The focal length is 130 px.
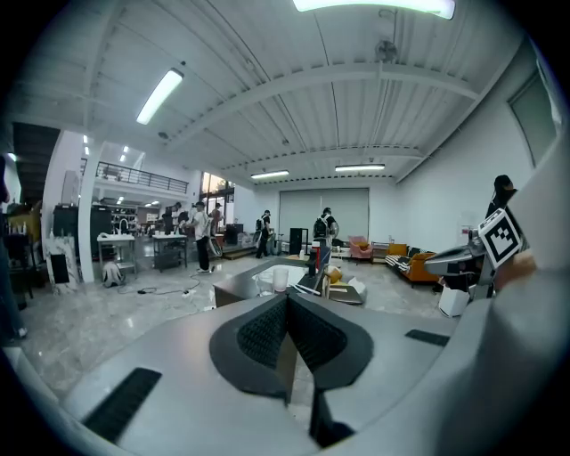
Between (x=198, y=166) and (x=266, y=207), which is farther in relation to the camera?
(x=266, y=207)

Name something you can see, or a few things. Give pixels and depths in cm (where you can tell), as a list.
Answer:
- white beamed ceiling (294,97)
- big roller door (347,205): 451.2 cm

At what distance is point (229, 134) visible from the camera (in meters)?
2.259

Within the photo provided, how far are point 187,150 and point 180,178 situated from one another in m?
2.827

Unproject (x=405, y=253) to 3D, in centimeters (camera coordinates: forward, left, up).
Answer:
(305.2, -336.7, -74.7)

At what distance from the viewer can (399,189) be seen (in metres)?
3.724

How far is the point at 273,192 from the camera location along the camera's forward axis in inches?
204.87

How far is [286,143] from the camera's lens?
2632 millimetres

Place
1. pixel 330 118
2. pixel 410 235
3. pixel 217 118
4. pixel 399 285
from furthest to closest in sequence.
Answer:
pixel 410 235 → pixel 399 285 → pixel 330 118 → pixel 217 118

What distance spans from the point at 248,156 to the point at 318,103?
2235mm

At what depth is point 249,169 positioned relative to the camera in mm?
3767

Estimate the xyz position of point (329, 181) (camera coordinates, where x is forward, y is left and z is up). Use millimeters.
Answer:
(4595, -1556, 1660)

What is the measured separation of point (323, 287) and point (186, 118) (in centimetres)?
326.3

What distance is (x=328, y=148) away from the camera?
2733 mm

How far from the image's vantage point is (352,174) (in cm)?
407.0

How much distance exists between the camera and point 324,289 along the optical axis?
1171mm

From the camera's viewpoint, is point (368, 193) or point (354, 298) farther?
point (368, 193)

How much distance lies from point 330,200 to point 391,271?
2.988m
